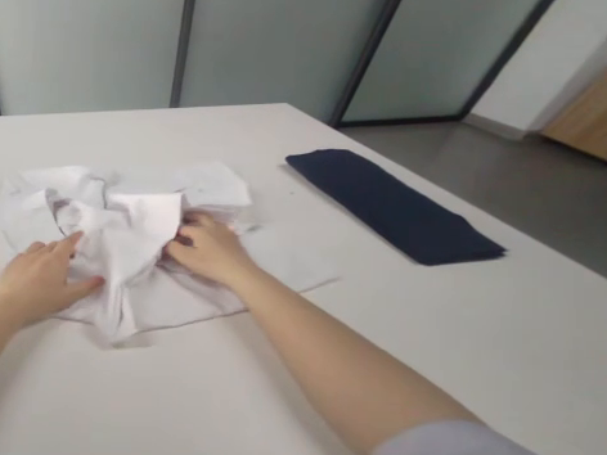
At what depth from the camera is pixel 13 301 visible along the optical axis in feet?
1.094

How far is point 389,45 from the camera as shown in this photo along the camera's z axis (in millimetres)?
2490

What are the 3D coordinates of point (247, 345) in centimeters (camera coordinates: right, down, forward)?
(-5.5, 15.9, 46.3)

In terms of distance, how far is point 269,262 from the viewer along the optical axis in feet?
1.909

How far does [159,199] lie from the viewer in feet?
1.737

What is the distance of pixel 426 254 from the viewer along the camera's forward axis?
2.255 feet

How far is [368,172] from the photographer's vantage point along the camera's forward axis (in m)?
0.821

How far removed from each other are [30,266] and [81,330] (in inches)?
4.02

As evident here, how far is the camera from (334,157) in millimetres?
847

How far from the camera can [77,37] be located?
155.3 centimetres

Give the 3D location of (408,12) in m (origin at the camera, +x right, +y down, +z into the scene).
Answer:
(0.500, -1.393, 2.317)

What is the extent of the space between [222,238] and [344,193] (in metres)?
0.307

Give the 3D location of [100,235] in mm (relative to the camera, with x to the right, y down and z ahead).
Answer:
(-244, 26, 506)

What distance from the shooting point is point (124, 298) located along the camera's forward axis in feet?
1.357
